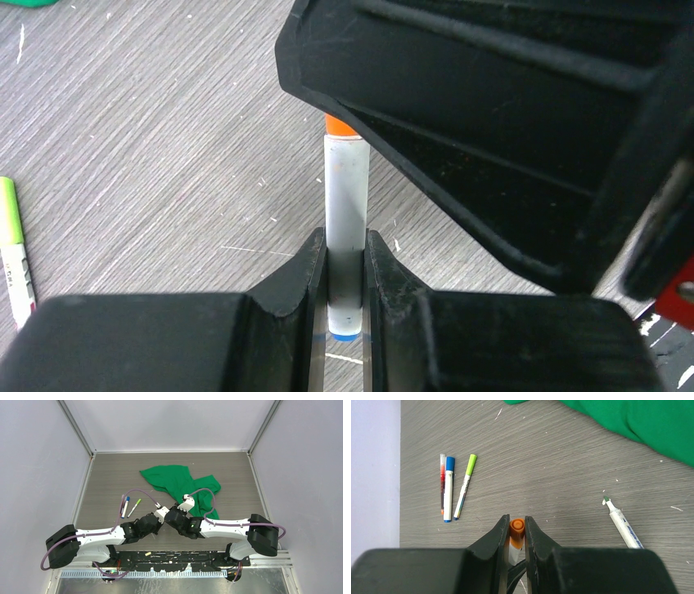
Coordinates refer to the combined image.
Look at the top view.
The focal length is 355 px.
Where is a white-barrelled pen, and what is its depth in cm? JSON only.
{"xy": [344, 204], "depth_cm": 10.4}
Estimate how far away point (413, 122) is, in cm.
6.4
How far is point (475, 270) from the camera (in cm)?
19.3
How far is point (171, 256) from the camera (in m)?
0.209
